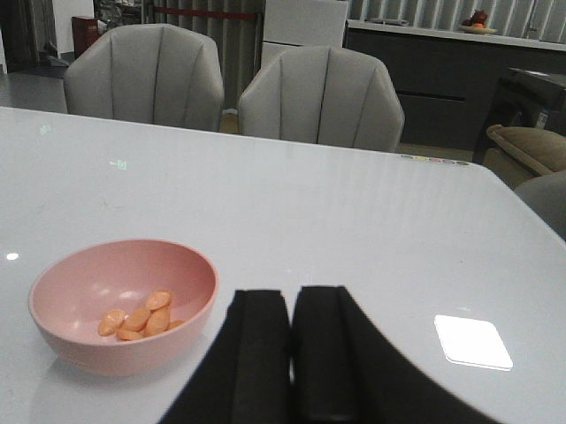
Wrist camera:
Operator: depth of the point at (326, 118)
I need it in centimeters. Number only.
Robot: 138.5
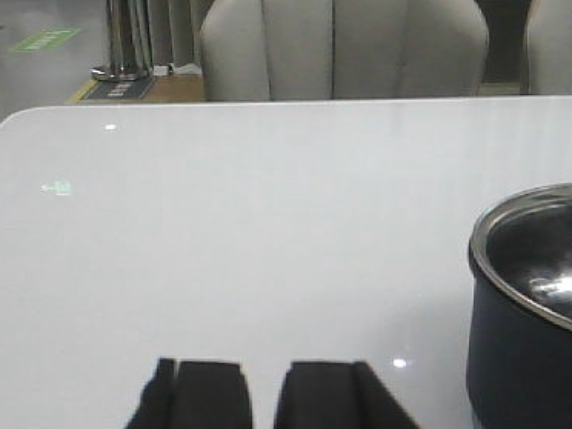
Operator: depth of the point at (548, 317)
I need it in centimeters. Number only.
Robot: 30.7
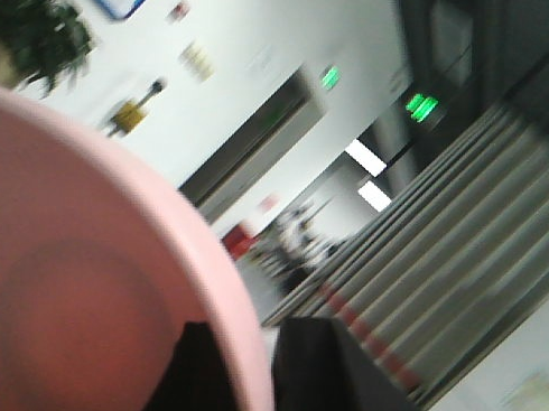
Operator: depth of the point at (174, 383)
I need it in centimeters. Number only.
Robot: 11.8
